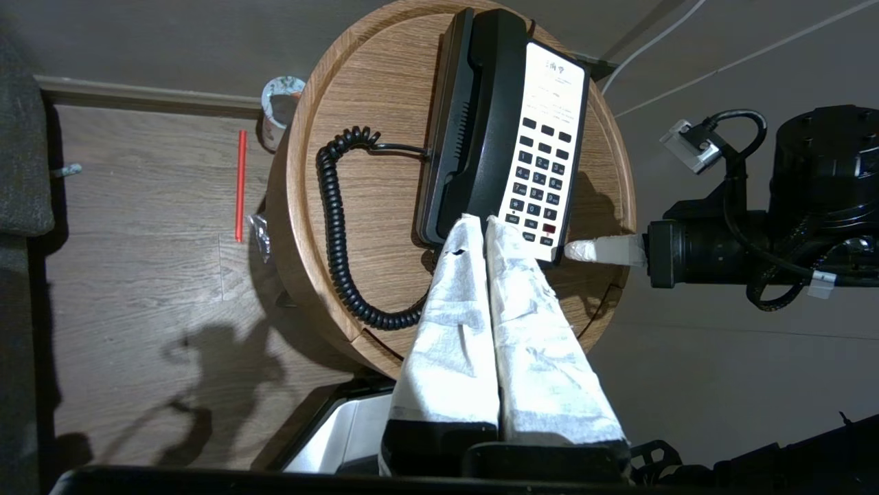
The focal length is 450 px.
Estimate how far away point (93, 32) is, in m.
0.581
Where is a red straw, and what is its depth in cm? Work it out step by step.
Pixel: (242, 133)
Edges: (238, 242), (242, 130)
Span in pixels = √((242 - 238)² + (242 - 130)²) = 112 px
Actual span ≈ 23.6 cm
Distance = focal length × actual span / span in pixels = 450 × 23.6 / 112 = 94.8 cm
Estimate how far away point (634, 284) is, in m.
1.069
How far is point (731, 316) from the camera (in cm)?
87.6
